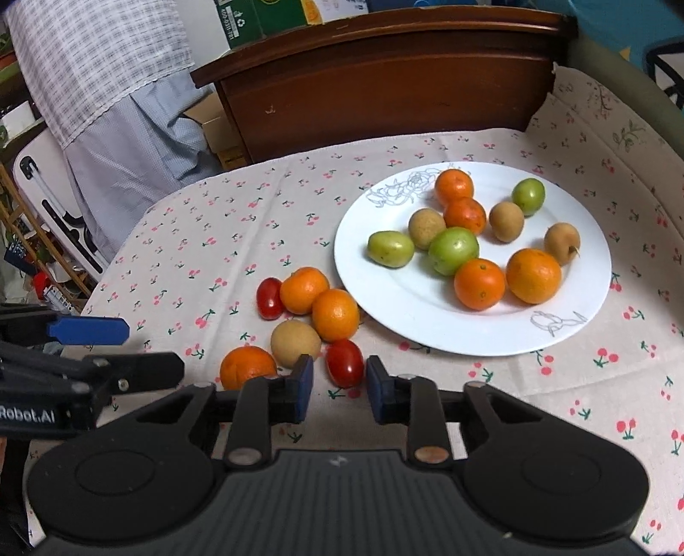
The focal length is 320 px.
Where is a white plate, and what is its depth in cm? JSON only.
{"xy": [417, 303], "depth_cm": 18.5}
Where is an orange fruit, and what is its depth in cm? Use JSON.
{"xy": [533, 271], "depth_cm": 15.2}
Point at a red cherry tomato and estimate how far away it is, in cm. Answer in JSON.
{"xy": [343, 358], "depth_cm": 16.3}
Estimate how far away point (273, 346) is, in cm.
17.9
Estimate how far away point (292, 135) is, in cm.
40.3
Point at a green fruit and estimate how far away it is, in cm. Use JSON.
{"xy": [454, 246], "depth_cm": 18.2}
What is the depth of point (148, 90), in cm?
45.4
